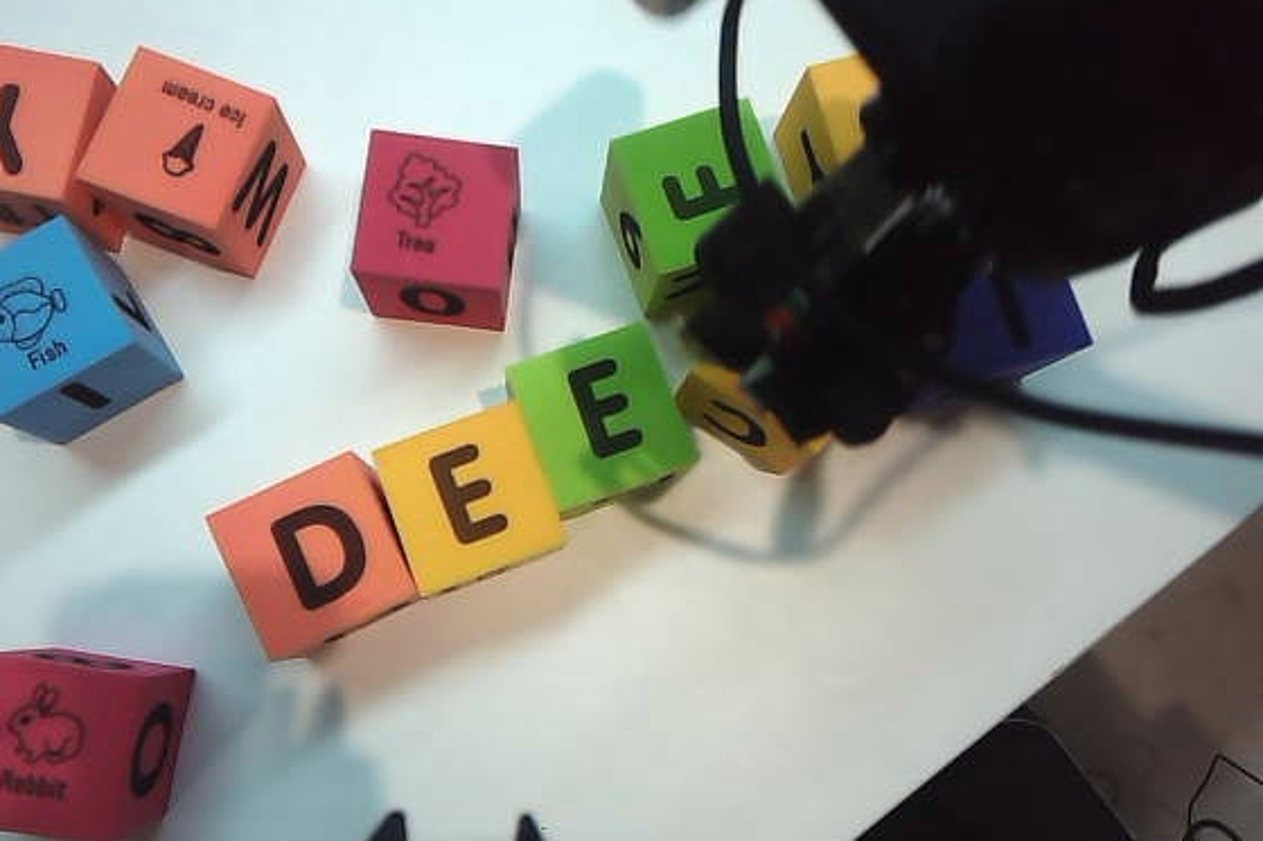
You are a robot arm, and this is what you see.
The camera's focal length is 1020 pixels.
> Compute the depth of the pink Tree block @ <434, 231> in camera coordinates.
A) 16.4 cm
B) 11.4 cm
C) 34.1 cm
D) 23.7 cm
C
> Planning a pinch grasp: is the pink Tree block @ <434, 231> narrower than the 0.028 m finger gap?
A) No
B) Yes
A
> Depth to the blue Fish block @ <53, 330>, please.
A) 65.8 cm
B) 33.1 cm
B
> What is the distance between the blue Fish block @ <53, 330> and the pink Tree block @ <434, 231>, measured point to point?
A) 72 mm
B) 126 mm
B
